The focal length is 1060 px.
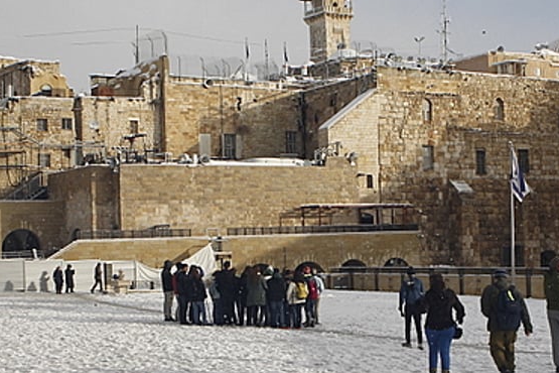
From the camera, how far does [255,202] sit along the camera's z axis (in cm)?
3711

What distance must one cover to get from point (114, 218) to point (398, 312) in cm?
1755

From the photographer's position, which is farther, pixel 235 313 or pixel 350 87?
pixel 350 87

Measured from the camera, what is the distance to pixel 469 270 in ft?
83.9

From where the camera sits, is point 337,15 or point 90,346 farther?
point 337,15

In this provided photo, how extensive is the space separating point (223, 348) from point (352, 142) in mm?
24969

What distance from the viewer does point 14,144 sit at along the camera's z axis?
43.8 m

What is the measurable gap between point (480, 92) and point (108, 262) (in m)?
17.3

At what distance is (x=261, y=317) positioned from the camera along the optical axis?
19523mm

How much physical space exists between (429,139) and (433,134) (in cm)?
28

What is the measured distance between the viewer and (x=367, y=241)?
3610 cm

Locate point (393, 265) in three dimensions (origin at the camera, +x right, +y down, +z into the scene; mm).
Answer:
(4003, 2779, 36933)

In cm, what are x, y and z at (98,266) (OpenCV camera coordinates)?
(-539, 239, 3170)

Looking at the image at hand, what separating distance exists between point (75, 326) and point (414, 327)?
595cm

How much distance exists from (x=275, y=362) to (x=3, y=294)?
18790 mm

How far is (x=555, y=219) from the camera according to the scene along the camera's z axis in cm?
4173

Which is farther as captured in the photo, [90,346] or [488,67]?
[488,67]

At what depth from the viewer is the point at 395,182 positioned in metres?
39.9

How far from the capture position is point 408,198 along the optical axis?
40.2 m

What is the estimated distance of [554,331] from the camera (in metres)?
11.6

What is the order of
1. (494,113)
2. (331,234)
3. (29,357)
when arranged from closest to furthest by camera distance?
(29,357) → (331,234) → (494,113)

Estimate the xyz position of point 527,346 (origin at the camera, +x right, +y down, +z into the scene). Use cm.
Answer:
(338, 218, 1423)

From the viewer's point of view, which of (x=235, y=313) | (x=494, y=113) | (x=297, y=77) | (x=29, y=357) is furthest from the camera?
(x=297, y=77)
